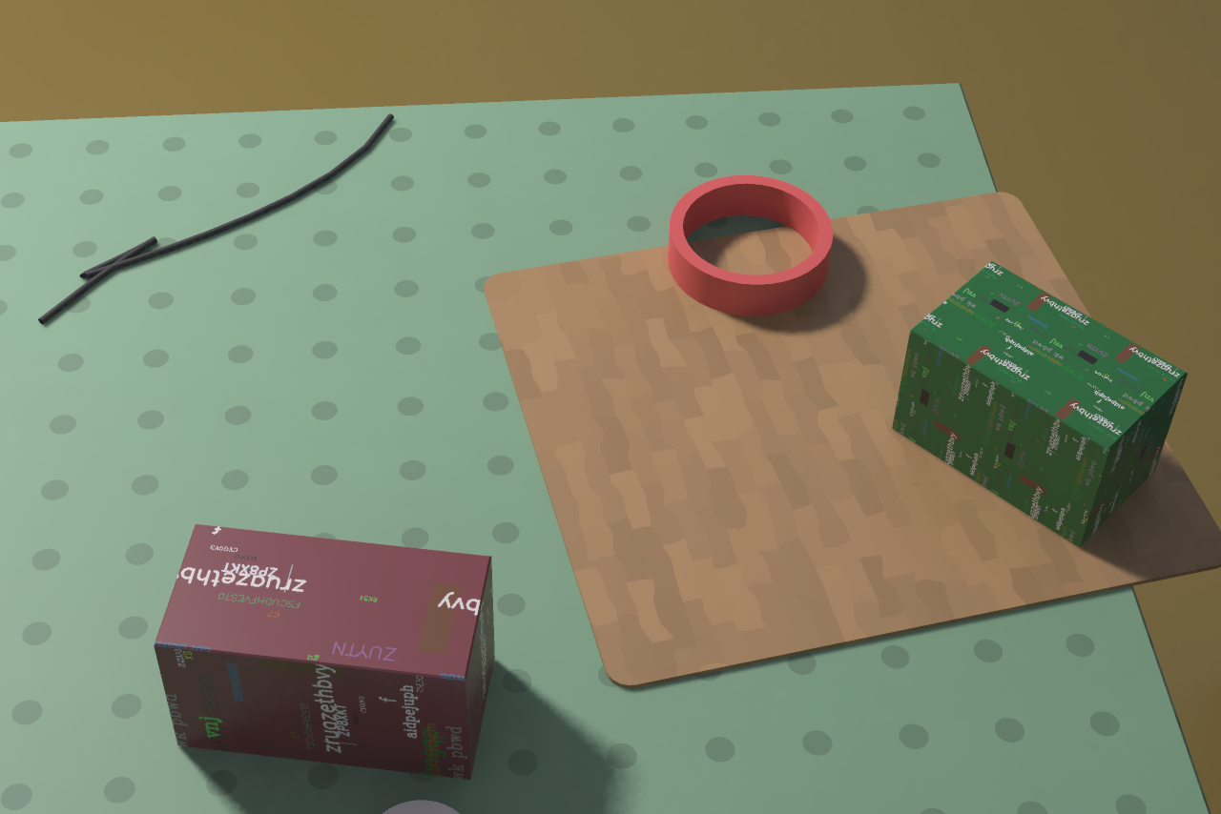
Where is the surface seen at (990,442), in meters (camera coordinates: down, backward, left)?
(0.018, -0.996, -0.189)

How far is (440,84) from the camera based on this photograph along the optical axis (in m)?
2.34

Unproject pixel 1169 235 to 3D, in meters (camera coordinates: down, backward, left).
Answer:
(-0.187, -2.187, -0.610)

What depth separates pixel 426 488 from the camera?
1.01 meters

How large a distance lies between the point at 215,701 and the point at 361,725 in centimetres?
6.5

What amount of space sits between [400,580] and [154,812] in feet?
0.49

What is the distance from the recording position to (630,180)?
3.872 ft

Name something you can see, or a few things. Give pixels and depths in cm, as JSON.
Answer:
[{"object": "box", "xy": [1036, 401], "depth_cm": 95.9}]

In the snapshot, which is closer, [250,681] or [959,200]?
[250,681]

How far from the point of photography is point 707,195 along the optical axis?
1.14m

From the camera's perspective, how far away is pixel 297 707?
0.87 m

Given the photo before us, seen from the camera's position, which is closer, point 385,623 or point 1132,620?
point 385,623

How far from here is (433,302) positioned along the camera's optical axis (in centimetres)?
110.6

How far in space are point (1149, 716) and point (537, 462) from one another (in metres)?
0.33

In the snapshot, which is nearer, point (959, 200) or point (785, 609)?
point (785, 609)

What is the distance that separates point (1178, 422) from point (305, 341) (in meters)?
1.17

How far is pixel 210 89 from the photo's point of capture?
2324 mm

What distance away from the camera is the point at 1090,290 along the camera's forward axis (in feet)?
6.97
